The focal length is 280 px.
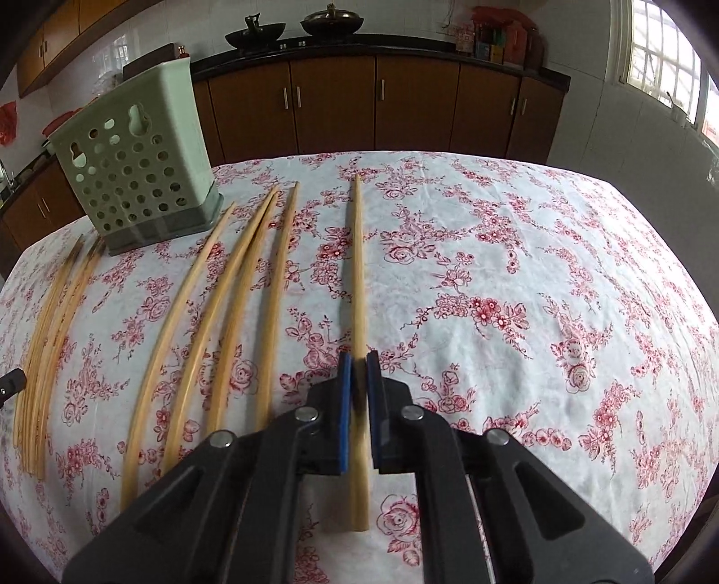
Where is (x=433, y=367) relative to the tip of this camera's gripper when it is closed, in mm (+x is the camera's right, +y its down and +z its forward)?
(36, 0, 0)

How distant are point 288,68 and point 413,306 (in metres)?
1.240

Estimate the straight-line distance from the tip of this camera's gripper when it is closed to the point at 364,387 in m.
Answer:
0.012

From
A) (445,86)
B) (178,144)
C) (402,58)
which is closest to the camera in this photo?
(178,144)

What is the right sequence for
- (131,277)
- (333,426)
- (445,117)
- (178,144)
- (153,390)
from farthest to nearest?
(445,117) > (131,277) > (178,144) > (153,390) > (333,426)

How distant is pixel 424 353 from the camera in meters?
0.134

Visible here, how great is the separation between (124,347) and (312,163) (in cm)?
24.7

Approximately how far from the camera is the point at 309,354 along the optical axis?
0.133m

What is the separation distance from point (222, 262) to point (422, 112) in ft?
4.344

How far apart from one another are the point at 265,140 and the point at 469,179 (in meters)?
1.183

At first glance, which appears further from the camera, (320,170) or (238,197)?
(320,170)

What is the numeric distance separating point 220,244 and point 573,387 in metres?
0.254

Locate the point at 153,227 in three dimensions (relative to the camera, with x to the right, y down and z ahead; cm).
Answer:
(-17.4, -5.6, 18.3)

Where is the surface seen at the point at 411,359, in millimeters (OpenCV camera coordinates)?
(26, 32, 132)

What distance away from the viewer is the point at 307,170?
0.260 meters

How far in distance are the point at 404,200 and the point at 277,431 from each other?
8.03 inches

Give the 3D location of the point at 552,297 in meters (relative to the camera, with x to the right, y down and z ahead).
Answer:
(0.134, 0.003, 0.156)

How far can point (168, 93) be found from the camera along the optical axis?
0.357 ft

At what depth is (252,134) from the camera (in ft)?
3.506

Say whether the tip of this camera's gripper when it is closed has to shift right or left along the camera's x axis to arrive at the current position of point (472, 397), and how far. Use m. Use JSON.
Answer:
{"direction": "right", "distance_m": 0.053}

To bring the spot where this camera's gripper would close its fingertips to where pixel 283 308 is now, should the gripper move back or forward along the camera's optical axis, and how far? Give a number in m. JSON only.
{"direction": "forward", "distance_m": 0.022}

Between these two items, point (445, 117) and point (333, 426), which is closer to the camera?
point (333, 426)

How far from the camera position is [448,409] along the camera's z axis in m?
0.114

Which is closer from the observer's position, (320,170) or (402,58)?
(320,170)

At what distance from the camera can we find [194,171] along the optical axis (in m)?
0.167

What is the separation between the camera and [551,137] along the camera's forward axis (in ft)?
3.930

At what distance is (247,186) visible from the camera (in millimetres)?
243
